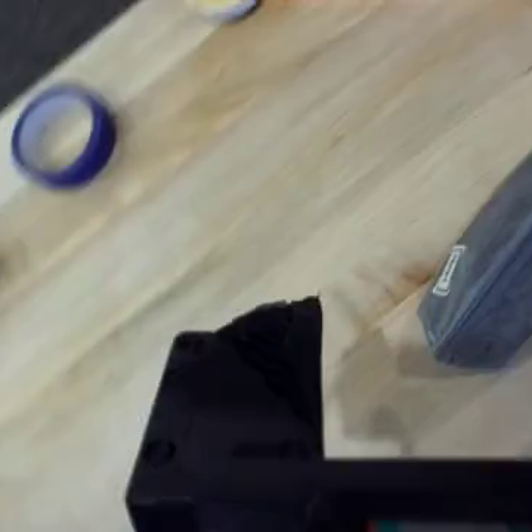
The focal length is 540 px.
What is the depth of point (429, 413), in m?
0.407
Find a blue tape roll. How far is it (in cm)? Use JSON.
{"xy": [55, 102], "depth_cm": 53.0}
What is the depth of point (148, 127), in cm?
51.7
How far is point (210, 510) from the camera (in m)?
0.096
